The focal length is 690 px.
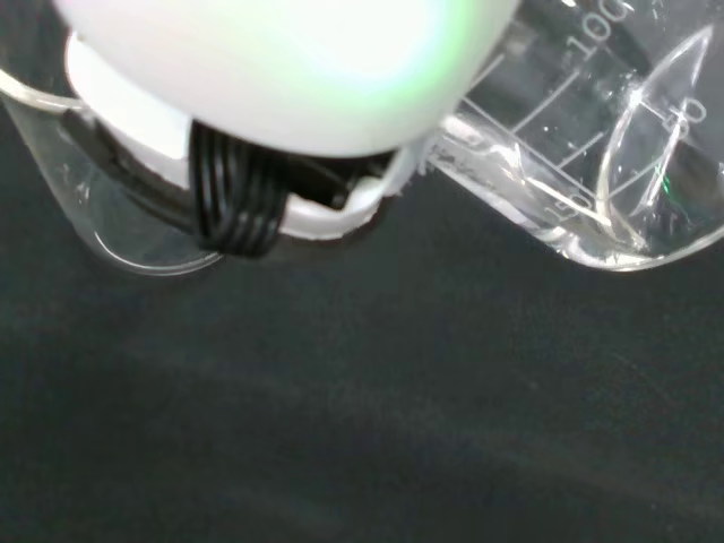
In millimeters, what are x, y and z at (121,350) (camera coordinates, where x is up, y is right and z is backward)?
(-25, -79, -224)

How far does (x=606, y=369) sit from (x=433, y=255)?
73 mm

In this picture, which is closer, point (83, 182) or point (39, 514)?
point (39, 514)

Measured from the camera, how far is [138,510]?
0.673 ft

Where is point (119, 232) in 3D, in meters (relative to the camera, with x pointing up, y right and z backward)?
(0.014, -0.085, -0.239)

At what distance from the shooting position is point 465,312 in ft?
0.812

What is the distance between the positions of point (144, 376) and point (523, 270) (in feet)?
0.455

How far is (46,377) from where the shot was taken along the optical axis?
0.712 feet

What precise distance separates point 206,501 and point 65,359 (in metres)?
0.064

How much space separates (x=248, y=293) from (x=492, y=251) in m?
0.092

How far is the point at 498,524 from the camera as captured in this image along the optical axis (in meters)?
0.219

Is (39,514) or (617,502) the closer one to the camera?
(39,514)

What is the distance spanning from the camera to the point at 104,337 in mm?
225

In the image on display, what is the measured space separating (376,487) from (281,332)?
0.059 m

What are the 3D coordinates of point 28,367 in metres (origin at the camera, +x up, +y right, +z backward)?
(-0.030, -0.105, -0.218)

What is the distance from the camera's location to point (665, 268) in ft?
0.878

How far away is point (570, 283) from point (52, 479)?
18.6 centimetres

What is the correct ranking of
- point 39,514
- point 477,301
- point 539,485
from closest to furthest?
point 39,514, point 539,485, point 477,301

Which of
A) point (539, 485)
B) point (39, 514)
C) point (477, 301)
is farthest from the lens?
point (477, 301)

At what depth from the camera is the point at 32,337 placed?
0.727 ft

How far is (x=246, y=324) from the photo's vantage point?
0.234 m

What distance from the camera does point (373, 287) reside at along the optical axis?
0.809ft

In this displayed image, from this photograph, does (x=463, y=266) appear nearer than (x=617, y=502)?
No
